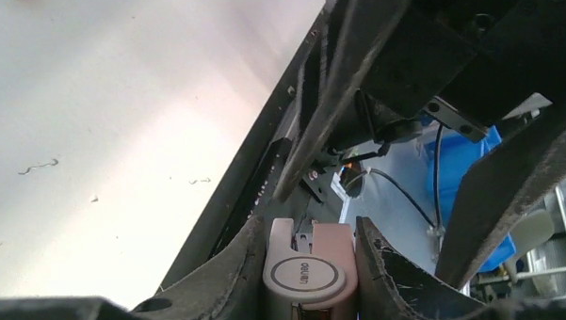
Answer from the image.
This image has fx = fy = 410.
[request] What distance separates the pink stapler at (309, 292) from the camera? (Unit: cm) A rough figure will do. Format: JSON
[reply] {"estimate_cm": 11}
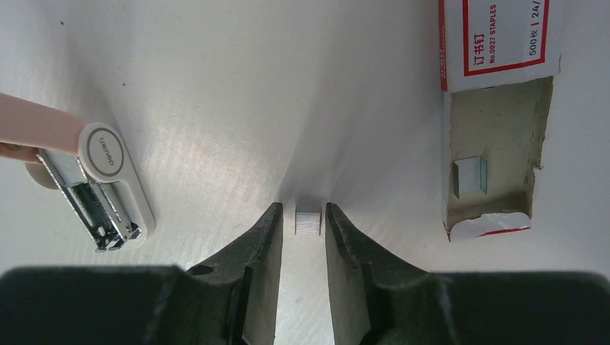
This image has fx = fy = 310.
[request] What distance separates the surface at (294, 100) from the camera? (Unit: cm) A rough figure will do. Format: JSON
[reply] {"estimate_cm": 13}
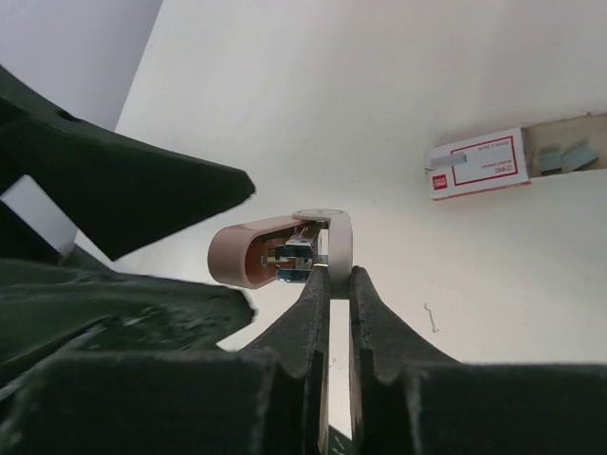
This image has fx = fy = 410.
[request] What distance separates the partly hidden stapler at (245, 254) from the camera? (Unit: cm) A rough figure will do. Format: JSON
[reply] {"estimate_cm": 15}
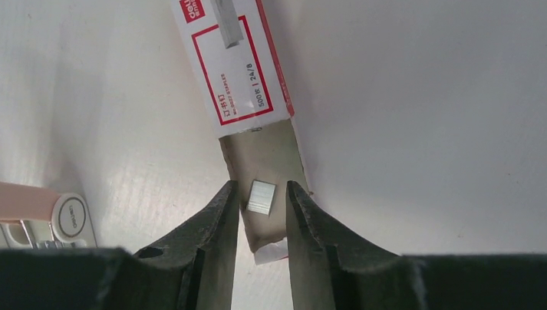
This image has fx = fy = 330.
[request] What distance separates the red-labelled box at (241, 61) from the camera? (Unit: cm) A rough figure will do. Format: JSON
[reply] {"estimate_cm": 14}
